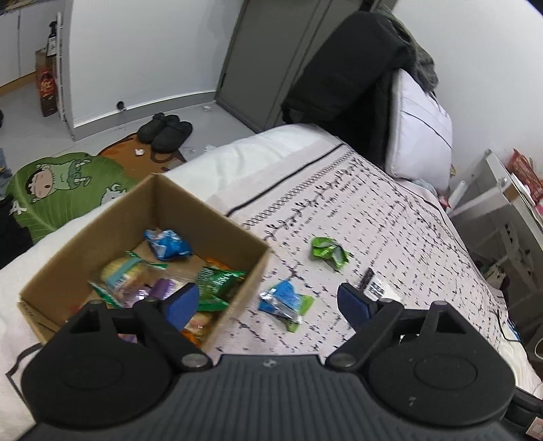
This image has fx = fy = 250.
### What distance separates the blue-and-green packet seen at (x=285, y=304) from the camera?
0.270 metres.

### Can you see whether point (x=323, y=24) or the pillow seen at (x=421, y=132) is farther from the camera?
Point (x=323, y=24).

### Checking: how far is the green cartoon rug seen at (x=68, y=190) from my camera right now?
0.734 metres.

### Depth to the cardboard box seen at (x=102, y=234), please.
0.206 metres.

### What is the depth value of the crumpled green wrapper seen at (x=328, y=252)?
0.336 metres.

